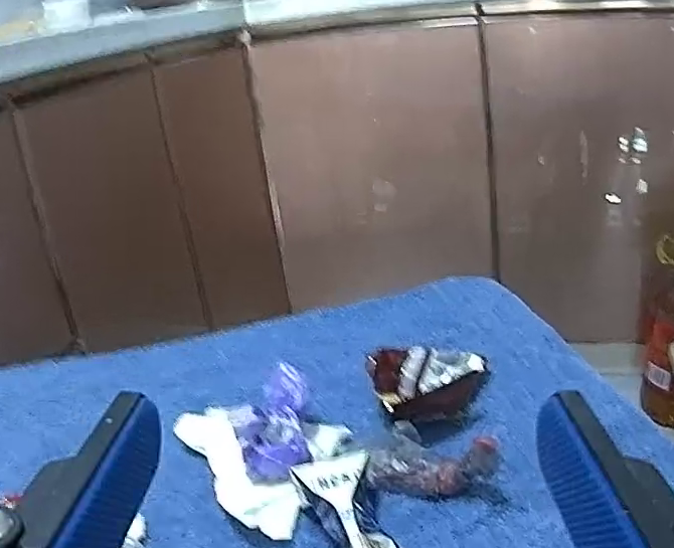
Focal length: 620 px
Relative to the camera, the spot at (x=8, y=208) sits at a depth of 24.5 inches.
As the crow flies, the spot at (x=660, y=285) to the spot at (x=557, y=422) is 40.5 inches.
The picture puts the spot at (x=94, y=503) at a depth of 3.3 inches.
